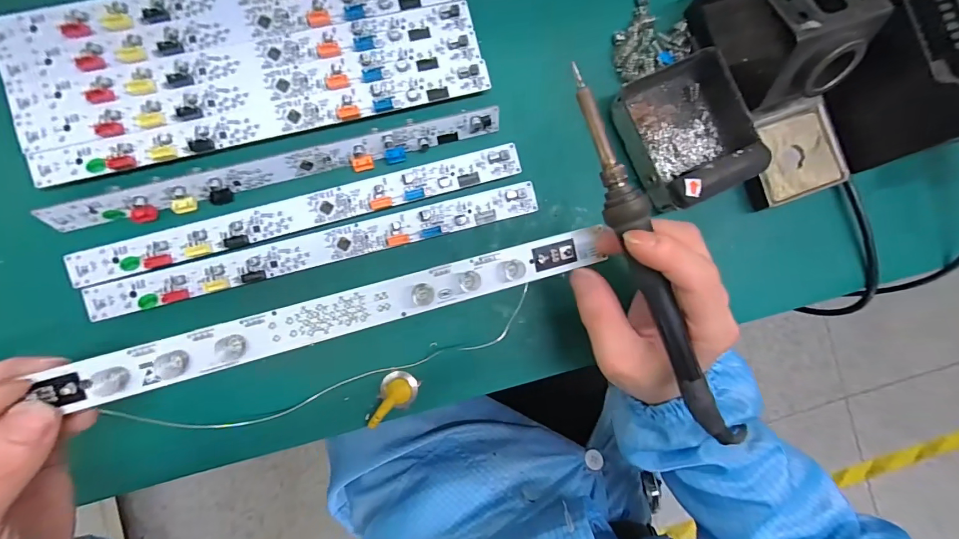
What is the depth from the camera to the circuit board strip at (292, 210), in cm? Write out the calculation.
Edges: (68, 272), (519, 156)
Real span across the line of sight ≈ 30.4 cm
Span in the image = √((519 − 68)² + (272 − 156)²) = 466 px
Focal length ≈ 410 px
Distance = focal length × real span / span in the image = 410 × 30.4 / 466 = 26.7 cm
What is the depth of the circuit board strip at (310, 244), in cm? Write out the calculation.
Edges: (85, 307), (536, 193)
Real span across the line of sight ≈ 30.4 cm
Span in the image = √((536 − 85)² + (307 − 193)²) = 465 px
Distance = focal length × real span / span in the image = 410 × 30.4 / 465 = 26.8 cm
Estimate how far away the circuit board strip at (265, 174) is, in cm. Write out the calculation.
Edges: (49, 224), (498, 122)
Real span across the line of sight ≈ 30.4 cm
Span in the image = √((498 − 49)² + (224 − 122)²) = 460 px
Distance = focal length × real span / span in the image = 410 × 30.4 / 460 = 27.1 cm
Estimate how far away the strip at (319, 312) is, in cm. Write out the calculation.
Edges: (39, 395), (594, 247)
Real span across the line of sight ≈ 29.3 cm
Span in the image = √((594 − 39)² + (395 − 247)²) = 574 px
Distance = focal length × real span / span in the image = 410 × 29.3 / 574 = 20.9 cm
